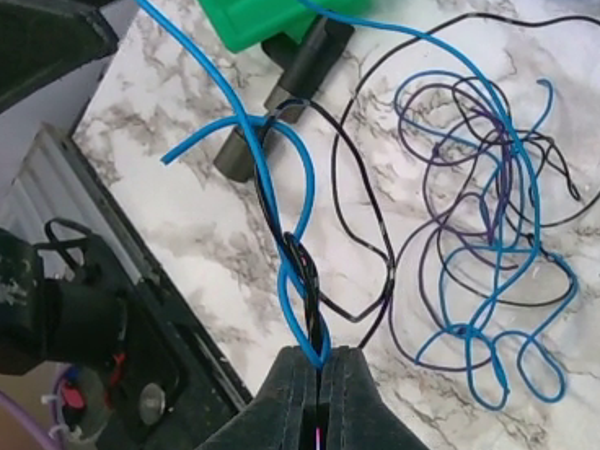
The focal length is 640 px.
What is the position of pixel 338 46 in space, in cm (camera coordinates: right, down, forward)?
(2.6, -11.5, 42.5)

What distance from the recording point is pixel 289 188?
17.07 inches

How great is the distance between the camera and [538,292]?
29.8 cm

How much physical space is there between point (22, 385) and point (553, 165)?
20.59 inches

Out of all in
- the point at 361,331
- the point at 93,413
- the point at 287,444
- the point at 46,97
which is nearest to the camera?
the point at 287,444

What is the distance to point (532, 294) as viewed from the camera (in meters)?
0.300

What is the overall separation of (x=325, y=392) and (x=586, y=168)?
0.783 feet

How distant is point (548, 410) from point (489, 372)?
34 mm

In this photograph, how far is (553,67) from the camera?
0.323 m

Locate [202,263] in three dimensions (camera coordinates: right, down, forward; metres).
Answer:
(-0.070, 0.029, 0.476)

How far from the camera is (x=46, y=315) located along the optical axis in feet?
1.495

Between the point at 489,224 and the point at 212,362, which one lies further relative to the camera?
the point at 212,362

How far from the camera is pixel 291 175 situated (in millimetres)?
435

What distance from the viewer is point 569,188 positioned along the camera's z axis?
300mm

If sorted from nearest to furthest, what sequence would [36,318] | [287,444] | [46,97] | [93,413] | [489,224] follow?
[287,444], [489,224], [36,318], [93,413], [46,97]

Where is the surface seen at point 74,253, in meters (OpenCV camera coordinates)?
(-0.201, 0.026, 0.589)

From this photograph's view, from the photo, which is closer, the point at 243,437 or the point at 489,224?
the point at 243,437

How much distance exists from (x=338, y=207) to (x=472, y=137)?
9.5 cm

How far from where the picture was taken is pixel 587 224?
290 mm

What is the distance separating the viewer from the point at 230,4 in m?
0.454

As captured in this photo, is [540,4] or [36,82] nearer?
[36,82]

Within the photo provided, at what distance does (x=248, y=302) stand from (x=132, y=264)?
0.148m

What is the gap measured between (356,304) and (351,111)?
0.125m
